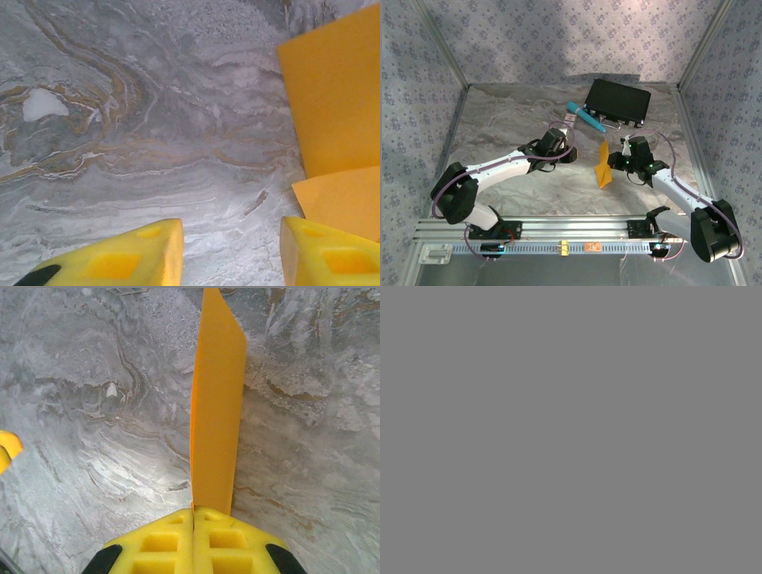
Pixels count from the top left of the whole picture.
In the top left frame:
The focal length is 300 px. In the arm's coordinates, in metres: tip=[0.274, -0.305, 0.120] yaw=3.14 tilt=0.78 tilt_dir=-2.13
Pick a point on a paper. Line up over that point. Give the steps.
Paper: pixel (361, 89)
Where the gripper would land: (151, 207)
Offset right in the picture: about 0.124 m
Offset up in the picture: about 0.075 m
Picture right, in the arm's axes = (cos(yaw), sin(yaw)) = (cos(3.14), sin(3.14)) = (-1.000, 0.002)
Picture up, in the arm's axes = (-sin(yaw), cos(yaw)) = (-0.002, -1.000)
Move = offset right * picture right + offset up * picture up = 0.124 * (-1.000, 0.002) + 0.075 * (-0.002, -1.000) = (-0.124, -0.075) m
New position = tip + move = (0.274, -0.305) + (-0.124, -0.075) = (0.150, -0.380) m
Distance to move = sqrt((-0.124)^2 + (-0.075)^2) = 0.145 m
Already lined up (within 0.02 m)? 0.145 >= 0.02, so no
